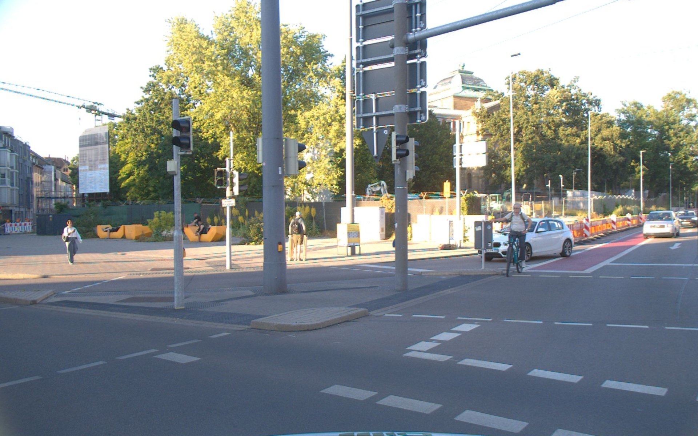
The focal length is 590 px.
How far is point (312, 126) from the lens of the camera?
5502cm

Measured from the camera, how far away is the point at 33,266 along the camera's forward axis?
72.8 feet

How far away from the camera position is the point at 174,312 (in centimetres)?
1010

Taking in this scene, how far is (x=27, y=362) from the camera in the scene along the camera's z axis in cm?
661

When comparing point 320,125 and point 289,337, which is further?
point 320,125

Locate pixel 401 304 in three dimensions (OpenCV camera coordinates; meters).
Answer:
(0.83, 1.52, 10.37)

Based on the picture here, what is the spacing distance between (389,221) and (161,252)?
13.8 metres

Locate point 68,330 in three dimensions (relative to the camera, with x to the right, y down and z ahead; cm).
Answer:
(-420, 162, 861)

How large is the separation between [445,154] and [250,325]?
221 feet

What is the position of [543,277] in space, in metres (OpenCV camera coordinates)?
(4.62, 1.46, 14.35)

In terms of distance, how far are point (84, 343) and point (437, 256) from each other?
16901 millimetres

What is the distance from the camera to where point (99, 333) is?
327 inches

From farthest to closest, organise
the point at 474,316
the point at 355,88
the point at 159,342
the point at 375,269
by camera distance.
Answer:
1. the point at 375,269
2. the point at 355,88
3. the point at 474,316
4. the point at 159,342

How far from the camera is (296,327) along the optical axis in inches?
312

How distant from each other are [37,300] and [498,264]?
12949mm

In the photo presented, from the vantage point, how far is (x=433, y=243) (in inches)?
1203

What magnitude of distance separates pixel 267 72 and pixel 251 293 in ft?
14.8

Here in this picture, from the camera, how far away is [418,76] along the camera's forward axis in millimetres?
12611

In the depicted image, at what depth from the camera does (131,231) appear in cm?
4170

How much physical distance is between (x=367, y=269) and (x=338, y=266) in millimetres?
1925

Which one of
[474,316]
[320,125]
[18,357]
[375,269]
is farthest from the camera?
[320,125]

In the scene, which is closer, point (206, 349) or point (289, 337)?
point (206, 349)

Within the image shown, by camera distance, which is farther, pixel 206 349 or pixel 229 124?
pixel 229 124
